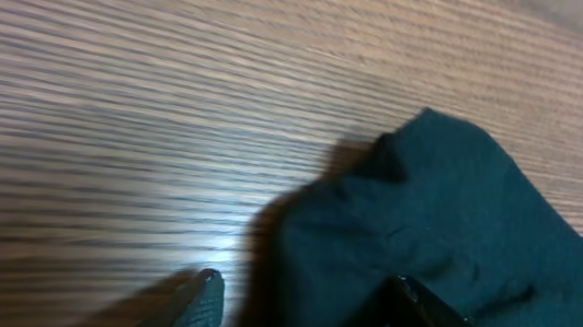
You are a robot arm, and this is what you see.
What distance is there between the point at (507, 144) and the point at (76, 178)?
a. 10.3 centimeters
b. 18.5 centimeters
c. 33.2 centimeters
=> b
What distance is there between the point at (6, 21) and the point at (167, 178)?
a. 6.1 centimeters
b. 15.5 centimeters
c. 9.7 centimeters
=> a
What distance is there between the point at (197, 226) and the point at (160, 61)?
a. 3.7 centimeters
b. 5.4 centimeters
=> b
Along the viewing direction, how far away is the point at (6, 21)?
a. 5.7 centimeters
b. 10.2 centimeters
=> b
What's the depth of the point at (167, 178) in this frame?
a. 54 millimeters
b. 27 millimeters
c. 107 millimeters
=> c
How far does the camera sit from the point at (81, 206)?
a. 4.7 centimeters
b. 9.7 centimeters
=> b
